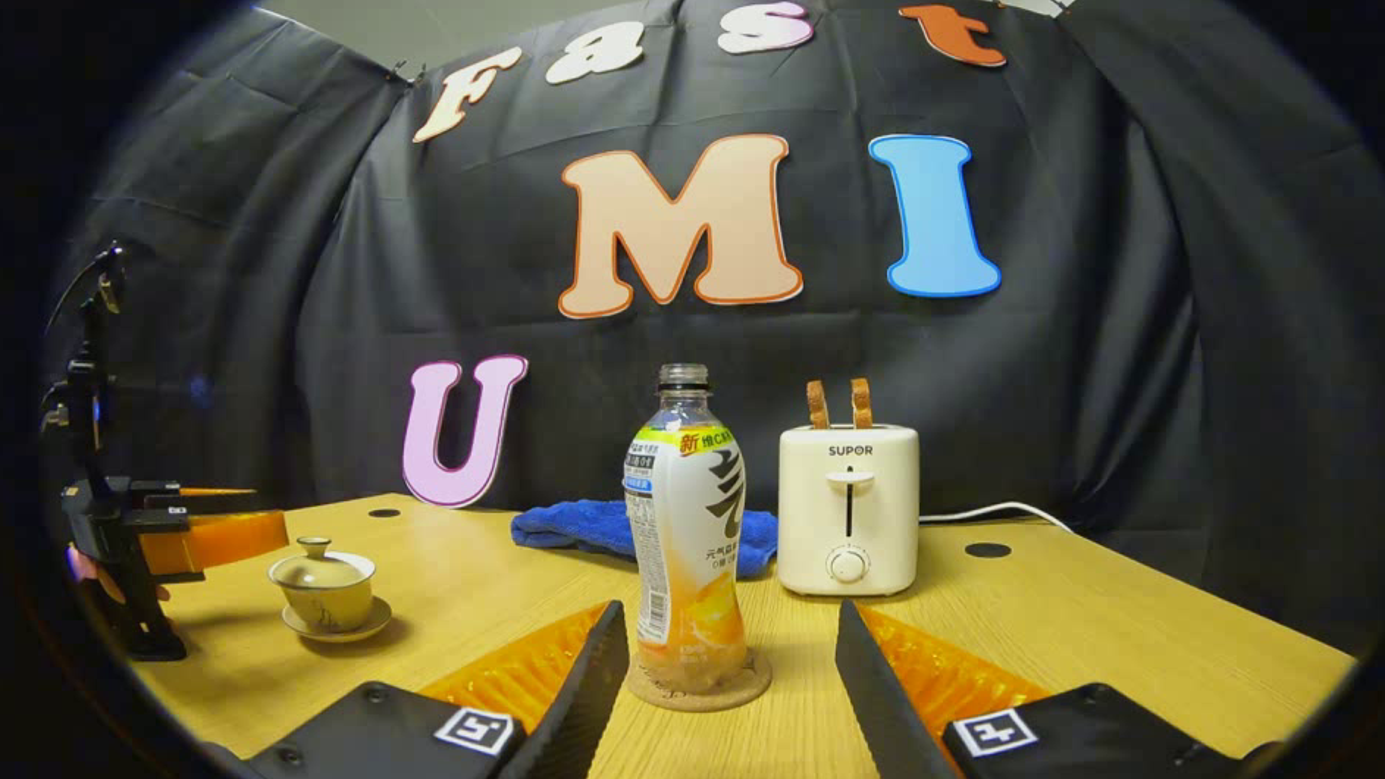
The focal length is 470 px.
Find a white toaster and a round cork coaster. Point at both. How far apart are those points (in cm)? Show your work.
White toaster: pixel (843, 468), depth ≈ 36.7 cm
Round cork coaster: pixel (746, 681), depth ≈ 23.6 cm
Offset in the image plane ≈ 15.1 cm
Depth offset = 36.7 - 23.6 = 13.1 cm
Total distance = √(offset in the image plane² + depth offset²) = √(15.1² + 13.1²) = 20.0 cm
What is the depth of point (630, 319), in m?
0.665
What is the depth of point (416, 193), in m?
0.766
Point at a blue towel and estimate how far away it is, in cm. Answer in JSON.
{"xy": [583, 523], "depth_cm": 47.9}
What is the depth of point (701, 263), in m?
0.635
